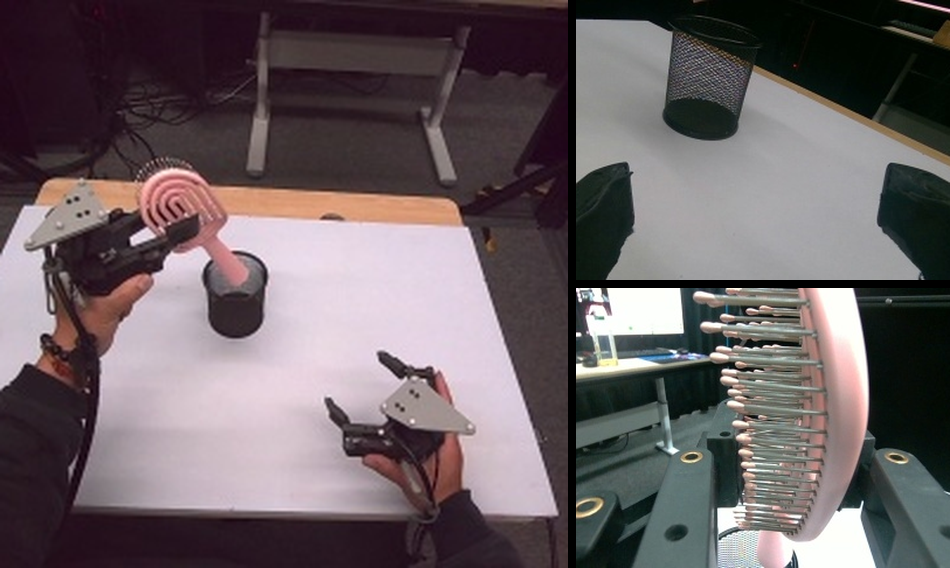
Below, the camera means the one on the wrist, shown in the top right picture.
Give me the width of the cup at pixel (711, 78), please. 3.0 in
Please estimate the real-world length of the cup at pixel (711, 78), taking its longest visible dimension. 5.0 in
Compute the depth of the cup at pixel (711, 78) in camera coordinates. 9.9 in
